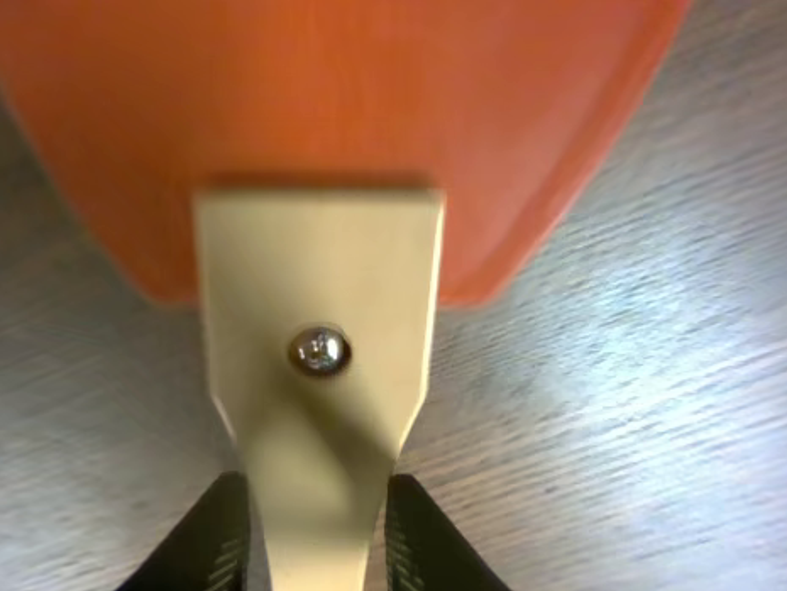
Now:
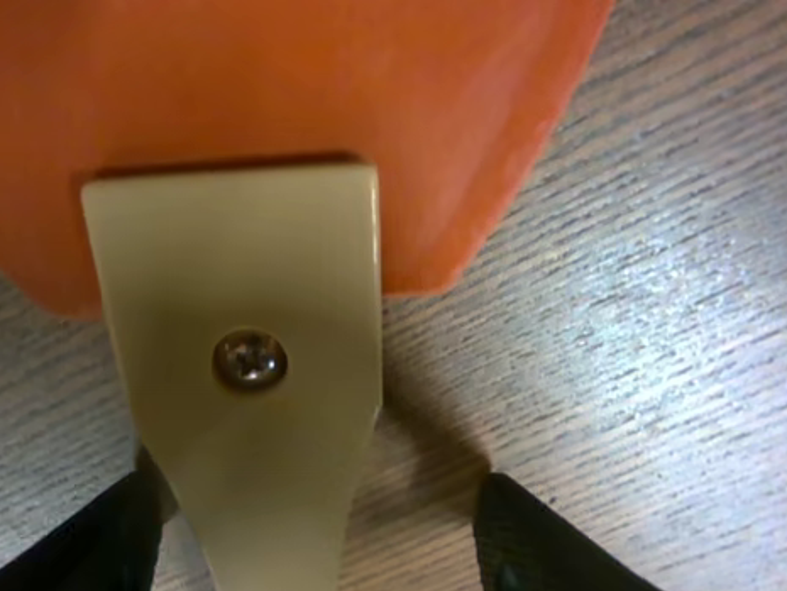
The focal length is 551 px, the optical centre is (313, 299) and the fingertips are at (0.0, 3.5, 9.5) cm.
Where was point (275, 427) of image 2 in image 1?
[333, 409]
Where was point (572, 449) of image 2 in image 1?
[573, 446]
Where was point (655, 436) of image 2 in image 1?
[648, 439]
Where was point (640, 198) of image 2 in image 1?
[649, 240]
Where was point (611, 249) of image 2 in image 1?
[621, 281]
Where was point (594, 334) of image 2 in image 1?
[601, 350]
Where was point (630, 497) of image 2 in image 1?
[619, 491]
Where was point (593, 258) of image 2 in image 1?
[605, 286]
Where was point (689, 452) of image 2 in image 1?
[676, 456]
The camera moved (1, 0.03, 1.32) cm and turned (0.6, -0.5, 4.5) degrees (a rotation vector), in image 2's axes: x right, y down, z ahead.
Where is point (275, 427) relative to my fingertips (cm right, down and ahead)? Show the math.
Same point in image 1: (333, 409)
Lens distortion: small
Corrected for the turn = (333, 409) rotated by (-0.6, 0.5, -4.5) degrees = (347, 413)
Parallax in x = 347 - 275 = 72 px
Pixels from centre = 347 - 313 = 34 px
Depth = (focal length * move right - pixels from centre * move ahead) / parallax = (551 * 1 - 34 * 1.32) / 72 = (551 - 44.88) / 72 = 506.12 / 72 = 7.0 cm
Right of the camera = (x - centre x) * depth / focal length = (275 - 313) * 7.0 / 551 = -0.5 cm
Down from the camera = (y - centre y) * depth / focal length = (427 - 299) * 7.0 / 551 = 1.6 cm
Offset = (right, down, depth) - fingertips = (-0.5, 1.6, 7.0) - (0.0, 3.5, 9.5) = (-0.5, -1.9, -2.5) cm
Between the fingers? no
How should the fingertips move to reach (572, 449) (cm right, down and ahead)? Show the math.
Same point in image 1: (573, 446)
Lens distortion: small
Corrected for the turn = (573, 446) rotated by (-0.6, 0.5, -4.5) degrees = (591, 432)
Parallax in x = 591 - 572 = 19 px
Pixels from centre = 591 - 313 = 278 px
Depth = (focal length * move right - pixels from centre * move ahead) / parallax = (551 * 1 - 278 * 1.32) / 19 = (551 - 366.96) / 19 = 184.04 / 19 = 9.7 cm
Right of the camera = (x - centre x) * depth / focal length = (572 - 313) * 9.7 / 551 = 4.6 cm
Down from the camera = (y - centre y) * depth / focal length = (449 - 299) * 9.7 / 551 = 2.6 cm
Offset = (right, down, depth) - fingertips = (4.6, 2.6, 9.7) - (0.0, 3.5, 9.5) = (4.6, -0.9, 0.2) cm
Between the fingers? maybe
